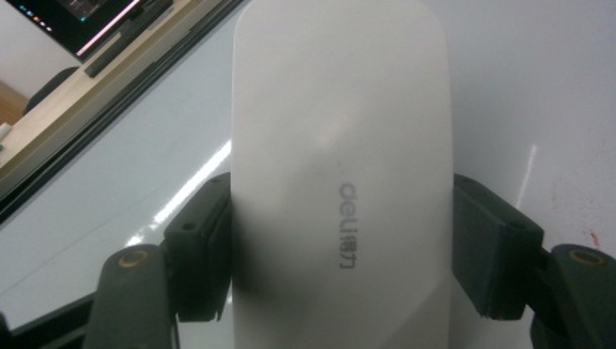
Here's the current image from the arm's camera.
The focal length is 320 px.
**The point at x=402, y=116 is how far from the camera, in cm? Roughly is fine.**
9 centimeters or so.

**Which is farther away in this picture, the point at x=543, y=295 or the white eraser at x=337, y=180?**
the white eraser at x=337, y=180

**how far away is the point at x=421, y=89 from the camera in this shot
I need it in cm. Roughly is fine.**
Estimated at 9 centimeters.

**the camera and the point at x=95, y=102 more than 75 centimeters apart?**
Yes

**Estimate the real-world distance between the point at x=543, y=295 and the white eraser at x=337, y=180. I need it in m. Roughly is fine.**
Around 0.05 meters, point to point.

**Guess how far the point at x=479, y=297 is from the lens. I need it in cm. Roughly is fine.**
Its depth is about 8 centimeters.

